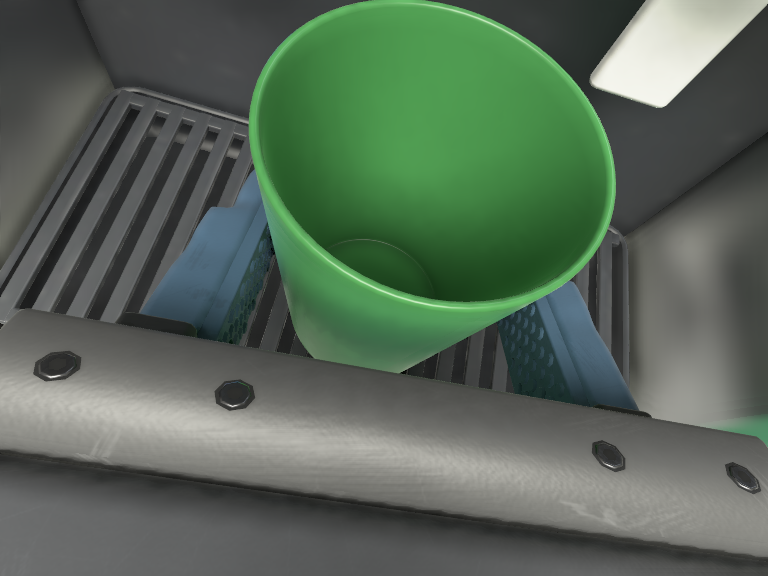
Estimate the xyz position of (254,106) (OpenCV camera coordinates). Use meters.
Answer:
(-0.024, -0.033, 0.087)

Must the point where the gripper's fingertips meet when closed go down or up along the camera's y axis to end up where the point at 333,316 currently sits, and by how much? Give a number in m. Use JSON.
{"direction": "down", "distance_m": 0.027}

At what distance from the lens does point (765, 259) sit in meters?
0.154

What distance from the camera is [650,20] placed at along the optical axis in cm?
10.6

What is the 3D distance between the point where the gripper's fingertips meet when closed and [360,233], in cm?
3.8

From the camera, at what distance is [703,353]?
169 mm

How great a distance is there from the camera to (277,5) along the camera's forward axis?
0.527 feet

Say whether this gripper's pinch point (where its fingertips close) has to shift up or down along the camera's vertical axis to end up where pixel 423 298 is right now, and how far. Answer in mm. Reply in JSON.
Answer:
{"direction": "down", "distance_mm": 22}

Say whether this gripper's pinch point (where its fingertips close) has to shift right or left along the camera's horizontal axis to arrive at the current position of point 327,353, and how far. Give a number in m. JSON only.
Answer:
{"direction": "left", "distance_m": 0.020}

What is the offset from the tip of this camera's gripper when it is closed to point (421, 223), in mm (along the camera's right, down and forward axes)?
(11, -3, 22)

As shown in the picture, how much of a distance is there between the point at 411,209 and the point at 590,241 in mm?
87

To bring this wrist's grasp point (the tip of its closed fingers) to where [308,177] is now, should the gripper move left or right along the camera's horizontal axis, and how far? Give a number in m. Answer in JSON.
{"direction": "left", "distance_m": 0.024}

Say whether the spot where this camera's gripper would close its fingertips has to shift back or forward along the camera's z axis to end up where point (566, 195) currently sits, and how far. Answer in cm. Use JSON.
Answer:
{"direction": "back", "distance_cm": 4.0}

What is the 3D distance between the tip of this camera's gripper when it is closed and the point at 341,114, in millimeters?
38

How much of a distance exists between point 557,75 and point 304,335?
100 millimetres

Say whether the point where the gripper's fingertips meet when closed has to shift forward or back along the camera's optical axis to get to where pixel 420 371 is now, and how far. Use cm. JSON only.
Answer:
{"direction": "forward", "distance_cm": 2.8}

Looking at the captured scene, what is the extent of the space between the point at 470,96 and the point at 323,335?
7.4cm

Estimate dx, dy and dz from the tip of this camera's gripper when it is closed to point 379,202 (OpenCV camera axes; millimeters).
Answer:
(-4, -10, 19)

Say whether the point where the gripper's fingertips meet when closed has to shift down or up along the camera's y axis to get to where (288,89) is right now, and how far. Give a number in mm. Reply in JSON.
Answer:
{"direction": "up", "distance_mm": 22}

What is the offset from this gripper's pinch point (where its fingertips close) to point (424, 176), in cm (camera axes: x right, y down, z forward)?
(1.0, -1.5, 0.3)
